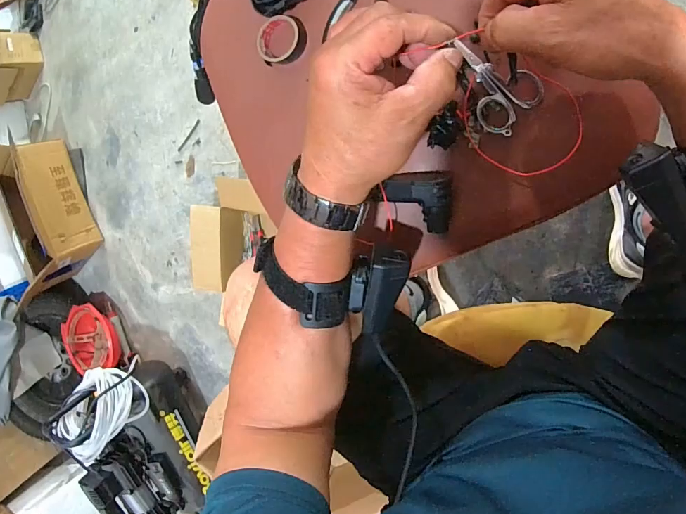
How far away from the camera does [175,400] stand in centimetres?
110.2

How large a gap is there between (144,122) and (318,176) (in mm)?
1003

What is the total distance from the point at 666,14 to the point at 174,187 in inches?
43.26

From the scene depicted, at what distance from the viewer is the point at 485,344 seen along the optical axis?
563 mm

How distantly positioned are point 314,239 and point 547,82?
0.709 ft

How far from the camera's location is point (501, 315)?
56.3 centimetres

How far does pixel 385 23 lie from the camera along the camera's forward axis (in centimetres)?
21.5

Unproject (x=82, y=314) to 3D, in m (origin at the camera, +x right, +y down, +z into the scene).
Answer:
(-0.896, 0.210, 1.275)

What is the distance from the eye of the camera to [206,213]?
2.916 feet

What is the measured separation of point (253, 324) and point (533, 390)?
0.290 meters

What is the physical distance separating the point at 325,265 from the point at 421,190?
0.103 metres

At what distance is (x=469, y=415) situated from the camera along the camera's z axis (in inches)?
16.61

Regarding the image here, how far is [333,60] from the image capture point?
218 millimetres

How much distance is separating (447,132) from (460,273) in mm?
536

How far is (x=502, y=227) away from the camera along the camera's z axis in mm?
345

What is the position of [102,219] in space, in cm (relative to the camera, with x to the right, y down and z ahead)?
(-78.3, -10.0, 123.9)

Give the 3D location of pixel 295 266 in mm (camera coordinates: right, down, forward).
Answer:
(-31, 6, 286)

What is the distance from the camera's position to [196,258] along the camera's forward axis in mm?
924
